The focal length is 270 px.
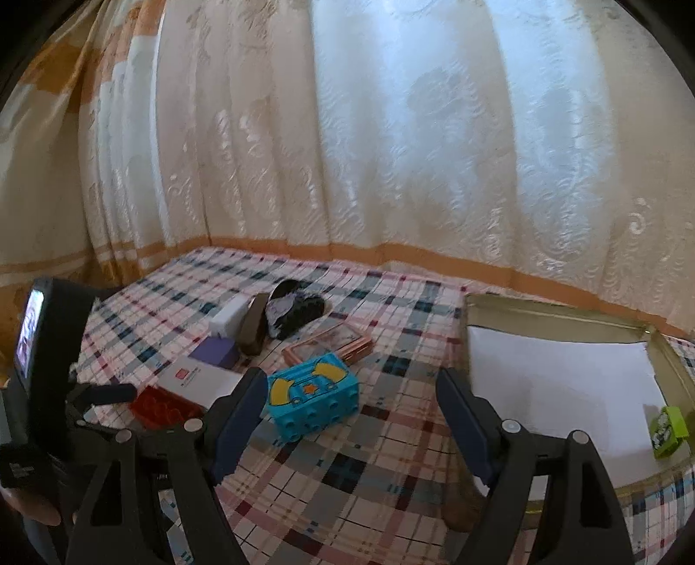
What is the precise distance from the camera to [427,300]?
0.325 meters

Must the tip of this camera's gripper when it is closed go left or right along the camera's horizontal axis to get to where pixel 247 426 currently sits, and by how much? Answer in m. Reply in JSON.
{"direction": "left", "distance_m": 0.038}

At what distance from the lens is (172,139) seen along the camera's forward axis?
1.322ft

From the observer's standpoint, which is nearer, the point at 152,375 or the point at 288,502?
the point at 288,502

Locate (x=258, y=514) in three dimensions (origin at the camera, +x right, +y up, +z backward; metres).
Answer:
(-0.055, -0.128, -0.114)

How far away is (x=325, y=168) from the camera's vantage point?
13.73 inches

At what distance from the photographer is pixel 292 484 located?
135mm

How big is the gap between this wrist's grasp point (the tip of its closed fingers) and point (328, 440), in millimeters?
73

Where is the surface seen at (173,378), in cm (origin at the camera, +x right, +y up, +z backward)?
(-14.5, -6.4, -17.7)

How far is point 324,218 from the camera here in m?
0.399

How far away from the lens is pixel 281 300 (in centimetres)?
27.2

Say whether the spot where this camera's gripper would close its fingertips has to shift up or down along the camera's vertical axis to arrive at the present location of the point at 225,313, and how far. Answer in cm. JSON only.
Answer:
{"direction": "up", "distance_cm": 2.3}

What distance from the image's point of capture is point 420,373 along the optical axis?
221mm

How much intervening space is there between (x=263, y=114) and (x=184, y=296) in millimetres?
323

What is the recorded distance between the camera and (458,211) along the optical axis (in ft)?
1.042

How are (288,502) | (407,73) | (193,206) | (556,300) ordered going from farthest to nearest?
(193,206) → (556,300) → (407,73) → (288,502)

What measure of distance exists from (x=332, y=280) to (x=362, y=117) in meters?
0.238

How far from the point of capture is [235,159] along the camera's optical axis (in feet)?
1.334

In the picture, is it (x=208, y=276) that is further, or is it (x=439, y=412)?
(x=208, y=276)

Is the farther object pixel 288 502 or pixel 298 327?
pixel 298 327

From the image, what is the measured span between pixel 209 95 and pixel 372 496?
62.4 centimetres

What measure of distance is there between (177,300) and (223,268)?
11.8 cm

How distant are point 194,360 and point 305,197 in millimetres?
293

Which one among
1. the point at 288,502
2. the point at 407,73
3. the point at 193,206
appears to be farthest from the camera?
the point at 193,206

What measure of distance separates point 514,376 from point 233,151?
532mm

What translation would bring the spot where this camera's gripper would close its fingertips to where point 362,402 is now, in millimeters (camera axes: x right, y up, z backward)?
(8, -43, -67)

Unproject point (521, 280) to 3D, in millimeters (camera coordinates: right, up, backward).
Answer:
(245, 28, -328)
